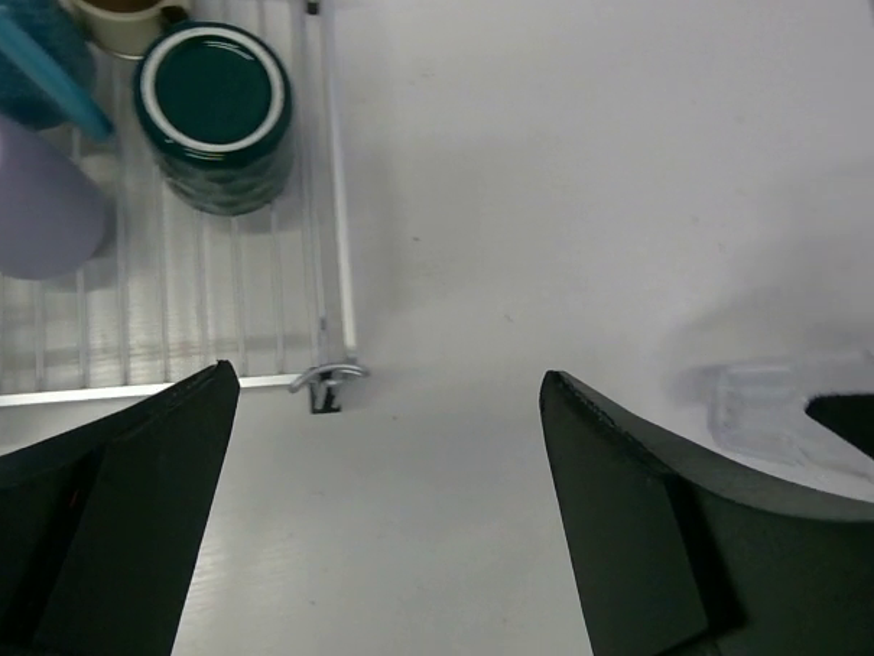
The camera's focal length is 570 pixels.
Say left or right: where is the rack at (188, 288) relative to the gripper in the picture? left
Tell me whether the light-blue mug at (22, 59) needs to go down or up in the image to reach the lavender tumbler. down
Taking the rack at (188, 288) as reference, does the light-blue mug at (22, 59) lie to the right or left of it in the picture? left
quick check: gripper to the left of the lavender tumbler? no
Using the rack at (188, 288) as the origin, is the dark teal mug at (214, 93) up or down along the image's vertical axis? up
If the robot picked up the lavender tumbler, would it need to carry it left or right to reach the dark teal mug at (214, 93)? right
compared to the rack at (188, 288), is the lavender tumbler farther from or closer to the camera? closer
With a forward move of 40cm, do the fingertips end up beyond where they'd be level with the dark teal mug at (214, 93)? yes
